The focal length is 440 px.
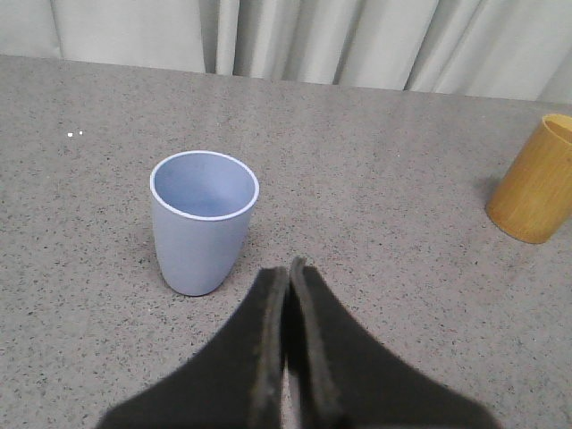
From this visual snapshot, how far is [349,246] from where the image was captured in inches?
17.81

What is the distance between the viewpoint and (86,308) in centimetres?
33.9

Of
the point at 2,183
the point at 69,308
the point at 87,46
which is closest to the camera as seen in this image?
the point at 69,308

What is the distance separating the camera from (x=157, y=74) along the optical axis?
0.632 metres

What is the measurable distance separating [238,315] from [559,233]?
567 mm

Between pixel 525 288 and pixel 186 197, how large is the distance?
1.172ft

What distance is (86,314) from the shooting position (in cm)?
33.6

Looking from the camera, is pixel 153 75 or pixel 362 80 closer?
pixel 153 75

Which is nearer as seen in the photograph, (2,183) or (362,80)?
(2,183)

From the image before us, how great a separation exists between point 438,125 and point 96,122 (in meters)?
0.500

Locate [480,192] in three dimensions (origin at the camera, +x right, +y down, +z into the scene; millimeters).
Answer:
(254, -3, 579)

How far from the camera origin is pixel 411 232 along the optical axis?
0.489m

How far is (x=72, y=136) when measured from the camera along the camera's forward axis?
49.2 cm

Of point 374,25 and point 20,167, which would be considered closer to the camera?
point 20,167

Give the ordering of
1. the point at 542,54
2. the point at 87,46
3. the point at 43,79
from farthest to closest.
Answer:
the point at 542,54, the point at 87,46, the point at 43,79

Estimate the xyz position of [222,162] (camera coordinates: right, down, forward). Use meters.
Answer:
(-0.051, -0.026, 0.348)

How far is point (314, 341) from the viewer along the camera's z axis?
81 millimetres

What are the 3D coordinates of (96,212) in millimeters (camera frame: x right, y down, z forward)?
(-179, 17, 414)

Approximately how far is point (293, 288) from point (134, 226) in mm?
335

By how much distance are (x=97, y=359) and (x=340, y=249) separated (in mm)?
239

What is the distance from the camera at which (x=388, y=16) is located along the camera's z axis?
2.294 feet

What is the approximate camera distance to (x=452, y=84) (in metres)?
0.802

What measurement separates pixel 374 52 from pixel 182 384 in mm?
741
